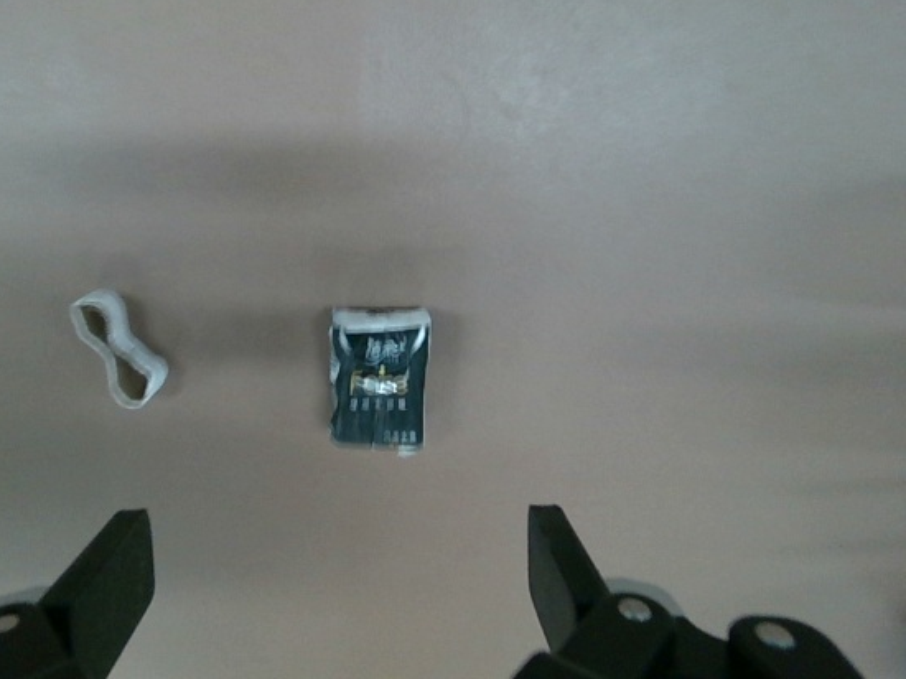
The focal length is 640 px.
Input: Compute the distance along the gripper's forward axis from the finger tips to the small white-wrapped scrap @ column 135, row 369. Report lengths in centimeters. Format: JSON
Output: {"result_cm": 21.5}
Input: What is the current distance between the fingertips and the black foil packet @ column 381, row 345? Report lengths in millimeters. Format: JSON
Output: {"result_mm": 189}
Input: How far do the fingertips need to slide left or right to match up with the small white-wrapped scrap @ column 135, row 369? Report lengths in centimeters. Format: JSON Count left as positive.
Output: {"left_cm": 13.4}
